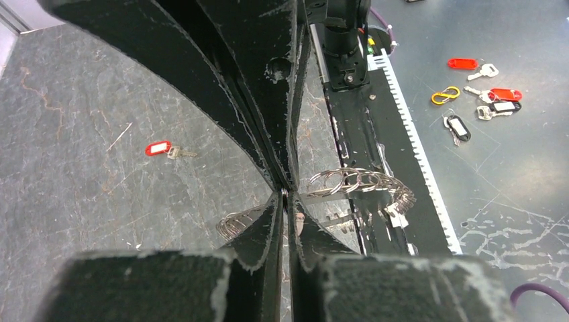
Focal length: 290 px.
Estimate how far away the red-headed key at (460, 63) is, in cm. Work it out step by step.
Actual span ≈ 5.0 cm
Opposite edges: (448, 63), (477, 64)
Span in the image = √((477 − 448)² + (64 − 63)²) = 29 px
Depth = focal length × actual span ÷ span in the image = 290 × 5.0 ÷ 29 = 50.0 cm
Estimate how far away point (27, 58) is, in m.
0.674
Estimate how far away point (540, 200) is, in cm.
40.0
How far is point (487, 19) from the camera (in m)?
0.556
